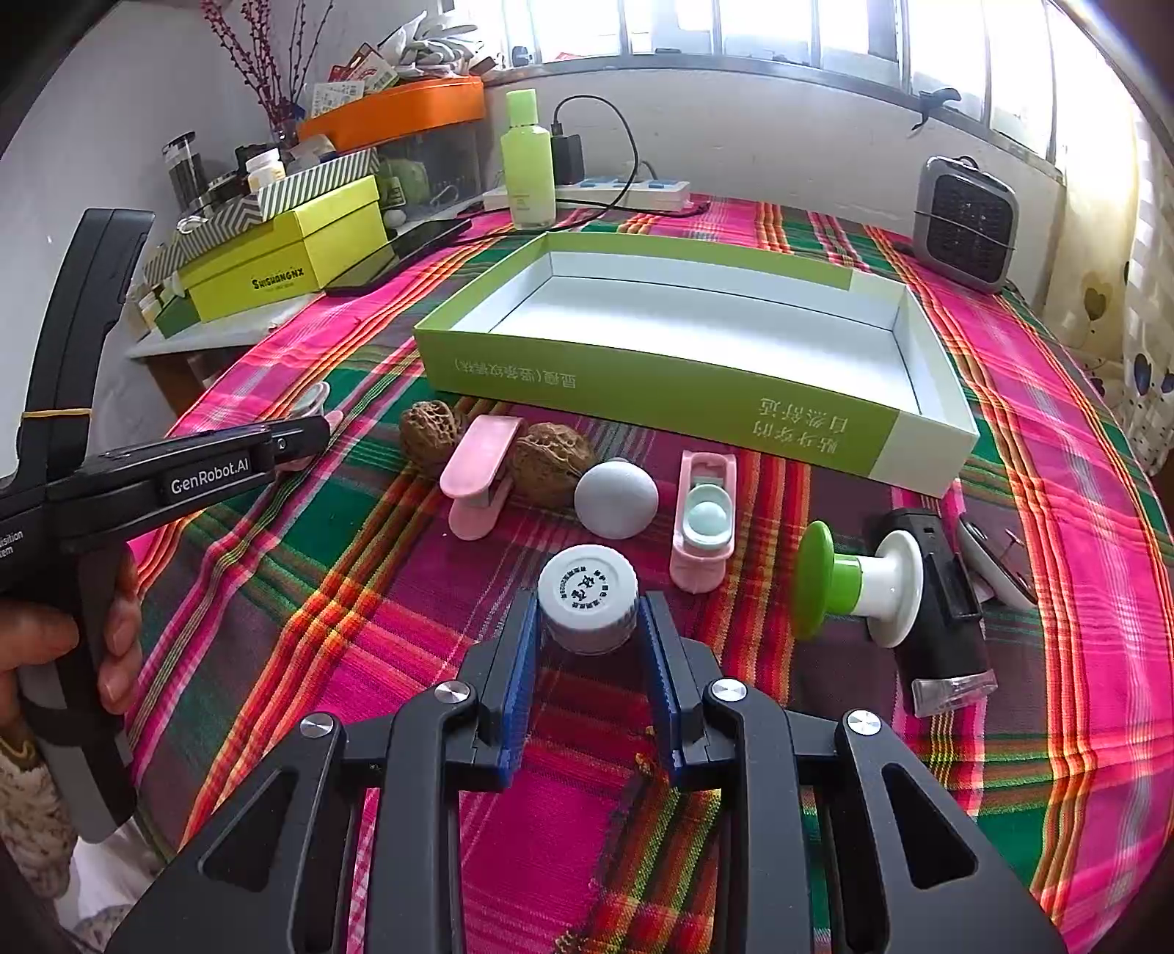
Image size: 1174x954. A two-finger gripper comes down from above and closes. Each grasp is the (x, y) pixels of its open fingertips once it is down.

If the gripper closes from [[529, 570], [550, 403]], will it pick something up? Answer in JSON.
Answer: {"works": false, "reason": "blocked"}

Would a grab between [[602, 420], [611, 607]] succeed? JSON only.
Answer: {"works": false, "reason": "blocked"}

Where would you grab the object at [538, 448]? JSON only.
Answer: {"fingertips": [[435, 561], [605, 440]]}

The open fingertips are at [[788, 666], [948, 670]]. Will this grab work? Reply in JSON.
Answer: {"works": false, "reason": "blocked"}

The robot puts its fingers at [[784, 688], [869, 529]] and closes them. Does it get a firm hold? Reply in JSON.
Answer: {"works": true}

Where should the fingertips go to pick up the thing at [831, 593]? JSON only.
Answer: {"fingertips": [[834, 520], [844, 695]]}

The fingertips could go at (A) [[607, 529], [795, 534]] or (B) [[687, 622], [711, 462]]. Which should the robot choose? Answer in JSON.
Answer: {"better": "B", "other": "blocked"}

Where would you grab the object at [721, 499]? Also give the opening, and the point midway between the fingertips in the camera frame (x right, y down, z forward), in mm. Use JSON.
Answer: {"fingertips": [[635, 459], [790, 520]], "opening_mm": 59, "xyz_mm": [44, -2, 151]}

